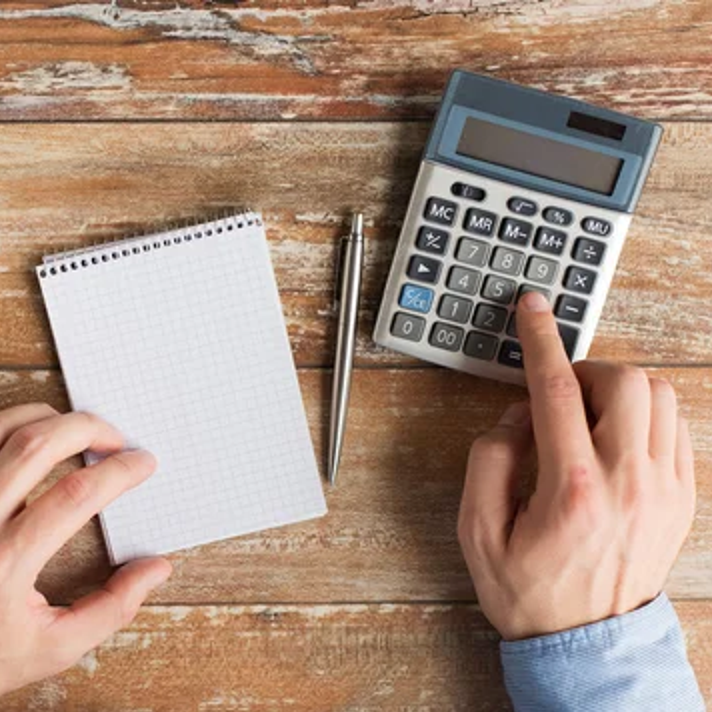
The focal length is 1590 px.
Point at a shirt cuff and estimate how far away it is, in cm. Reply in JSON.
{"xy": [603, 687], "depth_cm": 74.6}
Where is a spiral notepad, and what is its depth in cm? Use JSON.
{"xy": [187, 381], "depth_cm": 78.5}
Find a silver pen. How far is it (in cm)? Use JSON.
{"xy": [345, 337], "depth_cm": 77.5}
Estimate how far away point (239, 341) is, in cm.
78.5
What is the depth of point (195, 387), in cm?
78.6
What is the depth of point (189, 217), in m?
0.78
